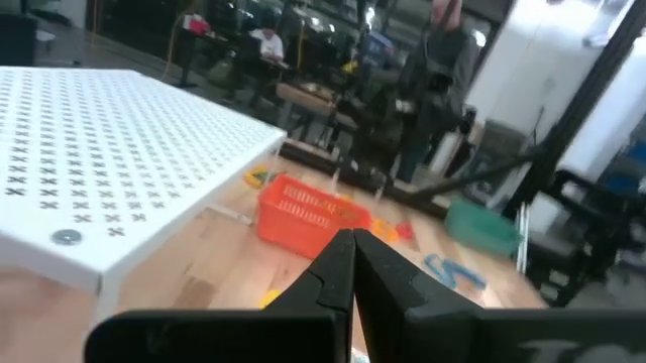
**Question:** Is the spot at [386, 115] less than 130 centimeters from the camera?
**Answer:** Yes.

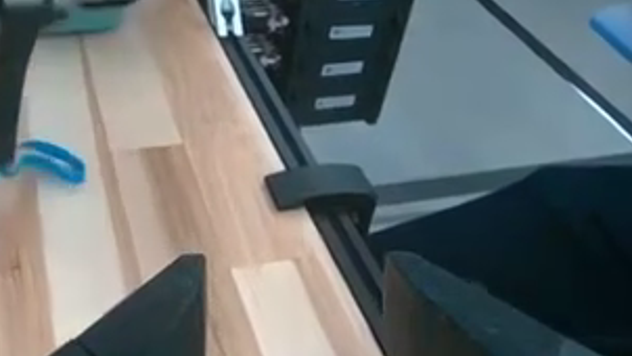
**Question:** Is the spot at [250, 61] less than 21 centimeters from the camera?
**Answer:** No.

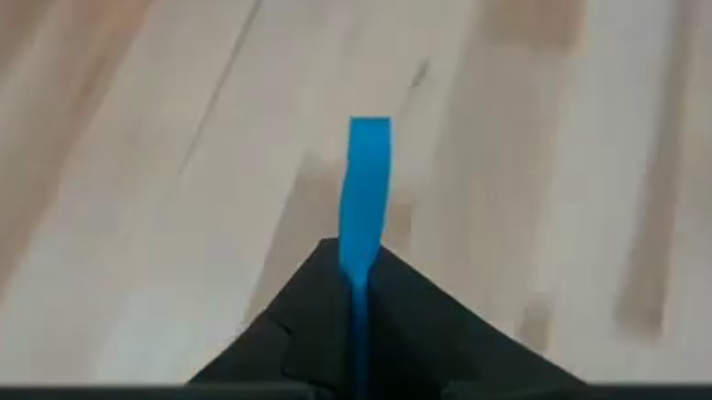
**Question:** Is the spot at [184, 230] less than 30 centimeters from the camera?
**Answer:** Yes.

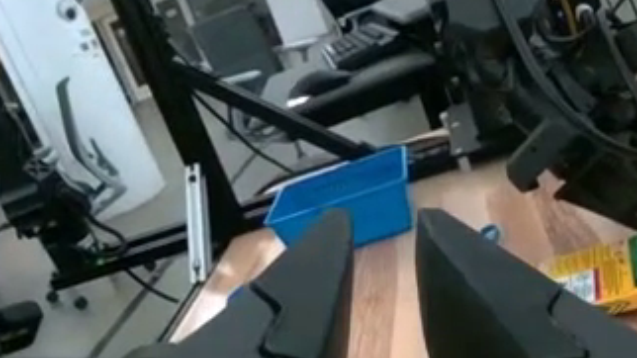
**Question:** Is the spot at [218, 32] less than 600 centimeters from the camera?
**Answer:** Yes.

